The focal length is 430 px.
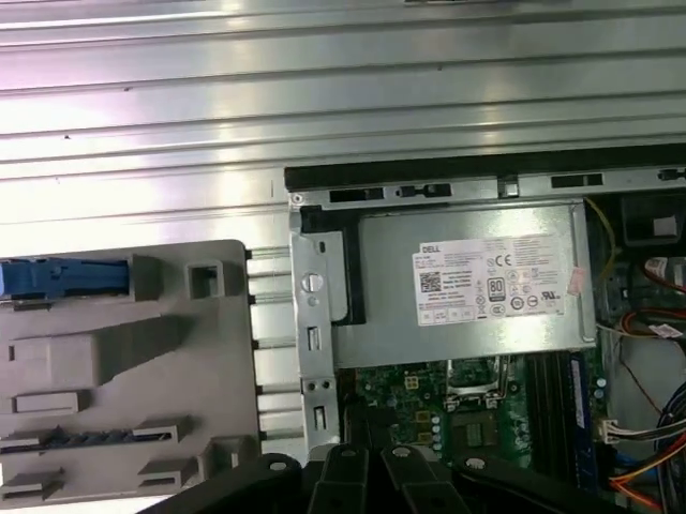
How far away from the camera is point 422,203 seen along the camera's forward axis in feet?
0.697

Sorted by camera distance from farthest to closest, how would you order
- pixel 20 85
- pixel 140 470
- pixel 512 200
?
pixel 20 85
pixel 140 470
pixel 512 200

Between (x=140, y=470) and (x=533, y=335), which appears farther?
(x=140, y=470)

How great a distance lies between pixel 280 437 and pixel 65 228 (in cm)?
26.4

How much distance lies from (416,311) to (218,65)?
0.299 m

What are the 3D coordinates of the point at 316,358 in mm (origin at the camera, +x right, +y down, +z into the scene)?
(-11, 46, 203)

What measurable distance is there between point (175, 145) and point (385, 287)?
0.261 meters

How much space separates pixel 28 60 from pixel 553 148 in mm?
481

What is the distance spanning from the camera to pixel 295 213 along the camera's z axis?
20.9 centimetres

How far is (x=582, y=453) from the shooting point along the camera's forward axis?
0.341 metres

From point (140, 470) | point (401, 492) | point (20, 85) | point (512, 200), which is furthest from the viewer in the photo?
point (20, 85)

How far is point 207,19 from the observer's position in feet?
1.256

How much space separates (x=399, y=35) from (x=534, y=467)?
397 millimetres

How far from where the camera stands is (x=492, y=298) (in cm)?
22.0

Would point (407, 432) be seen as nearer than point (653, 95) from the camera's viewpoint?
Yes

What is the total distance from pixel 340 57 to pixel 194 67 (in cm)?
13.2

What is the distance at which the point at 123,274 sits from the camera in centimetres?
32.5

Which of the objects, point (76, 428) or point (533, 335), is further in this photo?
point (76, 428)

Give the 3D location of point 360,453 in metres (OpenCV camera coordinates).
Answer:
(0.005, 0.051, 0.113)

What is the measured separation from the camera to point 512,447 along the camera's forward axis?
0.357m

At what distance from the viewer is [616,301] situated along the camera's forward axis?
1.126 ft

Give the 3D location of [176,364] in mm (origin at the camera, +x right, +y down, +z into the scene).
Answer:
(-140, 88, 362)

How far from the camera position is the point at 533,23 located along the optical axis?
1.273ft
